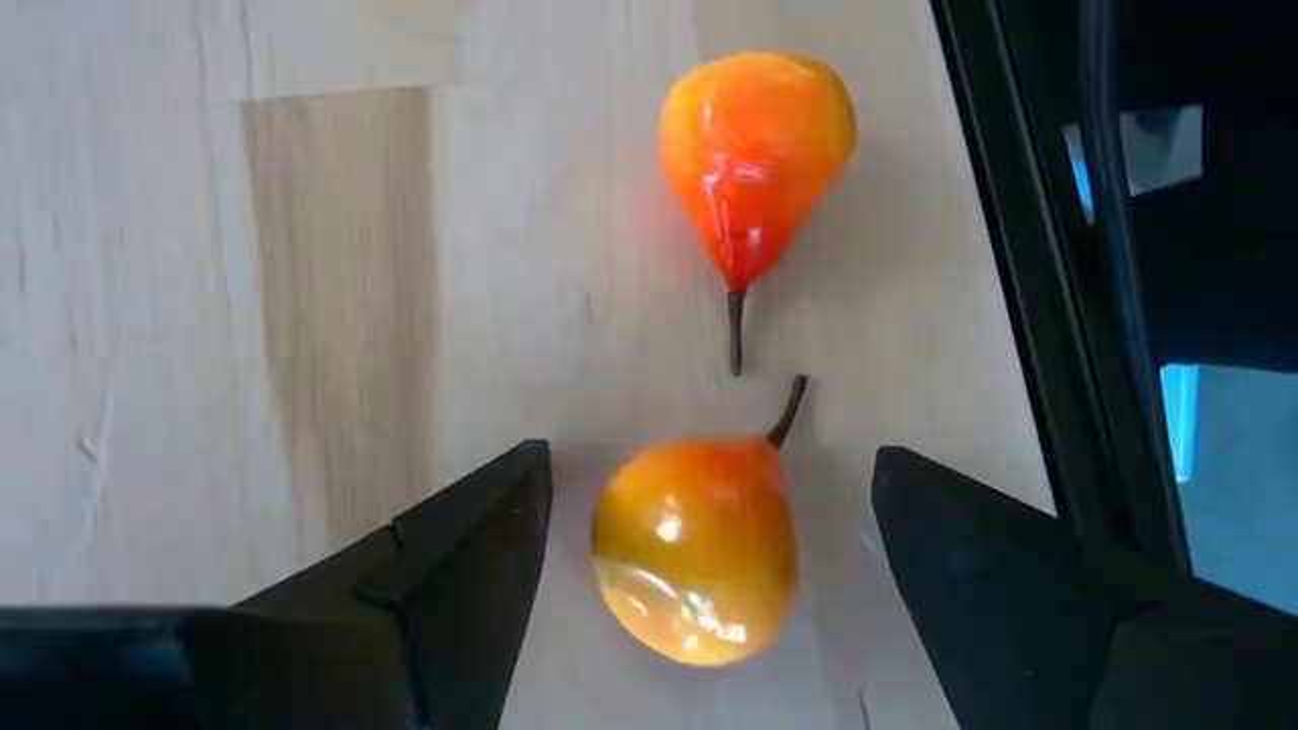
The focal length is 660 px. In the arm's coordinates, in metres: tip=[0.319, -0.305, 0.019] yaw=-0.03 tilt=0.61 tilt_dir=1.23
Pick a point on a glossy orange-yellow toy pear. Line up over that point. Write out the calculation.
Glossy orange-yellow toy pear: pixel (696, 548)
Going straight down, the gripper lands at: (714, 485)
Error right in the picture ≈ -0.007 m
Error up in the picture ≈ -0.010 m
Picture right, in the arm's axes = (cos(yaw), sin(yaw)) = (cos(-0.03), sin(-0.03)) = (1.000, -0.030)
Picture up, in the arm's axes = (-sin(yaw), cos(yaw)) = (0.030, 1.000)
Move = error right · picture right + error up · picture up = -0.007 · (1.000, -0.030) + (-0.010) · (0.030, 1.000) = (-0.007, -0.010) m
New position = tip + move = (0.319, -0.305) + (-0.007, -0.010) = (0.312, -0.315) m
Length of the move = √((-0.007)² + (-0.010)²) = 0.012 m
Lined up before moving (within 0.02 m)? 0.012 < 0.02, so yes
